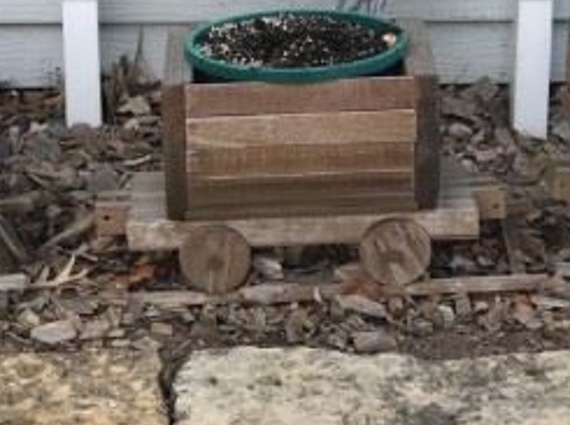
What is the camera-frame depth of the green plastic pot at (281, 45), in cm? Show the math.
Edge pixels: (184, 47), (406, 47)
Real span parallel to the image plane ≈ 38.8 cm
Apparent span = 406 - 184 = 222 px
Focal length ≈ 1620 px
Depth = focal length · real span / apparent span = 1620 · 38.8 / 222 = 283.1 cm
